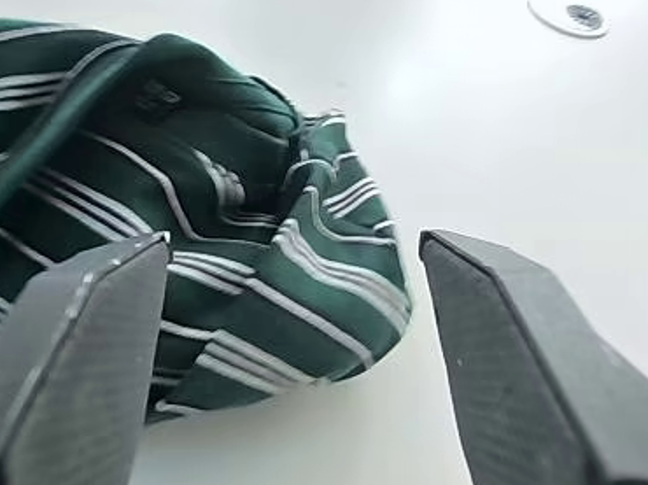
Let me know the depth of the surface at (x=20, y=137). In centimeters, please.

14.5 cm

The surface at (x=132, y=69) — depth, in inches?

6.0 in

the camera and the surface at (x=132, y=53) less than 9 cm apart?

No

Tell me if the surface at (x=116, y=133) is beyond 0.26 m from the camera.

No

